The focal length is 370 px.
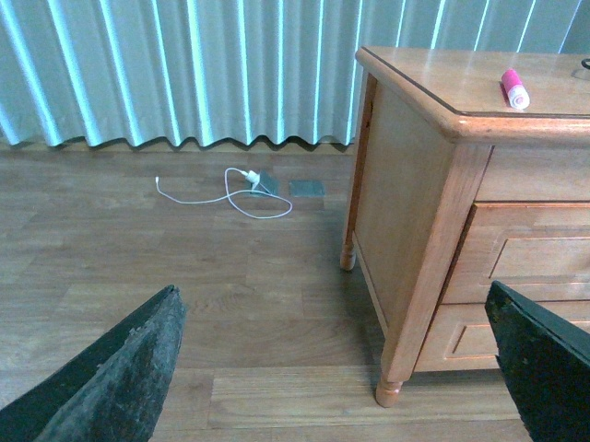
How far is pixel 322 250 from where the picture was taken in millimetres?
1013

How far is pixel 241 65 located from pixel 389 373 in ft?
3.962

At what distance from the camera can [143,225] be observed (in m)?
1.074

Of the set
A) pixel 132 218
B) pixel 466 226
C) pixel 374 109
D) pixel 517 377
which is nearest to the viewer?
pixel 517 377

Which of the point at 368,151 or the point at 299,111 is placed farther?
the point at 299,111

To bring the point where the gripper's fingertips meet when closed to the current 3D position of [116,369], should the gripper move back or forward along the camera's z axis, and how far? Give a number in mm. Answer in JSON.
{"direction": "back", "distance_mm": 31}

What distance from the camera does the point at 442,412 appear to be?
0.629 m

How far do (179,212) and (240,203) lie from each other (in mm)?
191

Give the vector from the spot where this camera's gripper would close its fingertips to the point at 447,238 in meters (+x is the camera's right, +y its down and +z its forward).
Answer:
(0.162, -0.007, 0.309)

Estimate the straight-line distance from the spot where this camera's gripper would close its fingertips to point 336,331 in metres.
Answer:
0.713

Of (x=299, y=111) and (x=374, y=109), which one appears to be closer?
(x=374, y=109)

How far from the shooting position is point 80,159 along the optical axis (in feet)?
4.657

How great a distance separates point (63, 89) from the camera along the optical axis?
1.397 metres

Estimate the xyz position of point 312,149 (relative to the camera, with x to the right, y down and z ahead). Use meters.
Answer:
(0.076, -0.334, 1.608)

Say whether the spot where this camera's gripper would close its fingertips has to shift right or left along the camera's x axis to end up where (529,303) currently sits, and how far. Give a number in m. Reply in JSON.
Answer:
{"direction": "right", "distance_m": 0.047}

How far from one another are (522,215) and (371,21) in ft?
3.848

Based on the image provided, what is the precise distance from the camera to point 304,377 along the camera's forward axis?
2.242 ft

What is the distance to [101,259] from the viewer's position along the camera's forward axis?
3.106ft

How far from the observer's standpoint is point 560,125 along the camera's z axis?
32.9 cm

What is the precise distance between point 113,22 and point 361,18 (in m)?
0.872

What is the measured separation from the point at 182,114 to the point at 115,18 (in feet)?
1.260

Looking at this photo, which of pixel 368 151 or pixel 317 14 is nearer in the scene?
pixel 368 151

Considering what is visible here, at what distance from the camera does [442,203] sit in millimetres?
383

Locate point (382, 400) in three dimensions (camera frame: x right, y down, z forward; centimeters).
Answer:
(14.9, 29.8, 62.5)

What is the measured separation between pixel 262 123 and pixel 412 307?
123.6 cm

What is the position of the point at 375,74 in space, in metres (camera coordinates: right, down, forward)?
(0.124, -0.232, 0.559)

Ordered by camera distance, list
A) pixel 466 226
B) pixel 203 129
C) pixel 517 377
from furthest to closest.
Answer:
pixel 203 129 > pixel 466 226 > pixel 517 377
